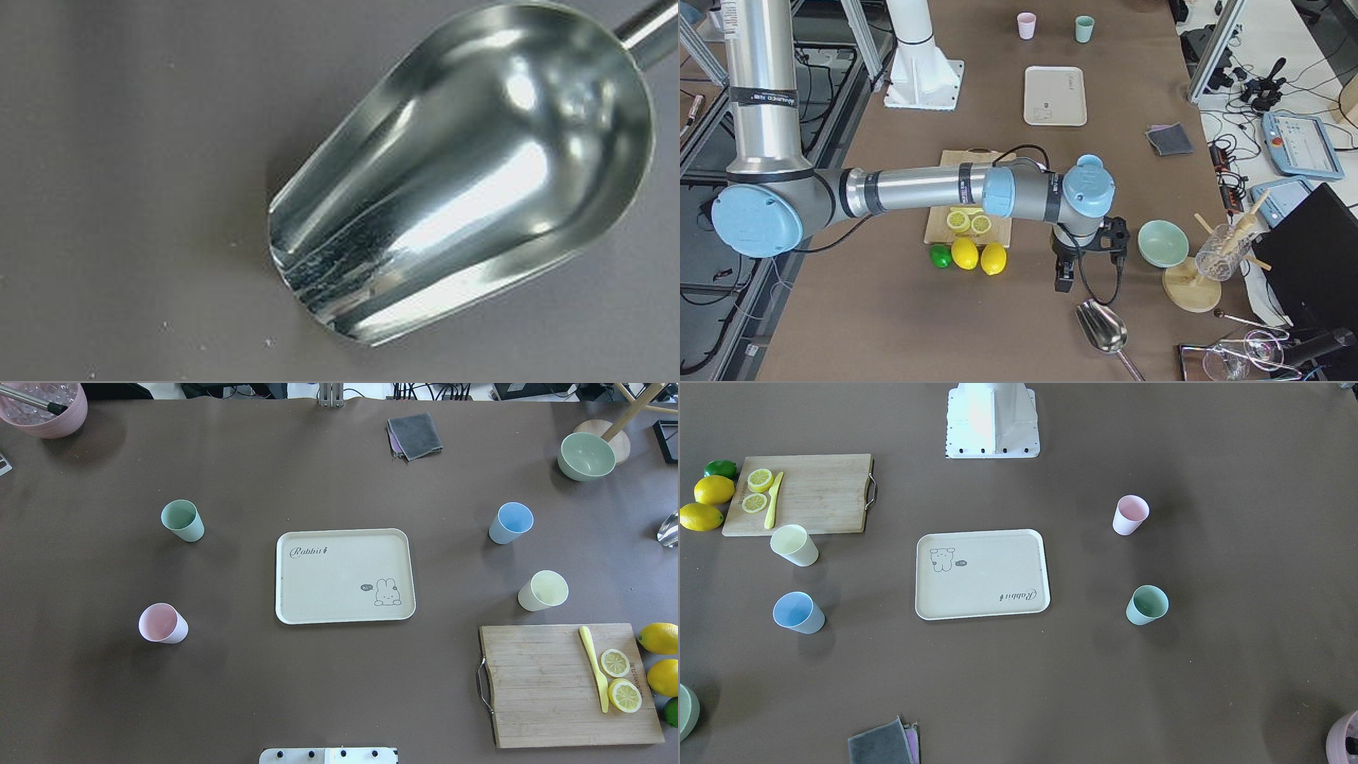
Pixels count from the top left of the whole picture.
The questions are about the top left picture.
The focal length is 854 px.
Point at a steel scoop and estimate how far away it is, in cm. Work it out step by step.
Pixel: (465, 165)
Edges: (486, 9), (641, 181)
Apparent size = sqrt((641 - 486)^2 + (181 - 9)^2) = 232 px
Actual size ≈ 8.3 cm
Distance = focal length * actual size / apparent size = 854 * 8.3 / 232 = 30.6 cm
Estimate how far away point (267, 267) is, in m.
0.354
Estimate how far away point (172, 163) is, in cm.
35.3
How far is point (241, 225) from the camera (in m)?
0.354
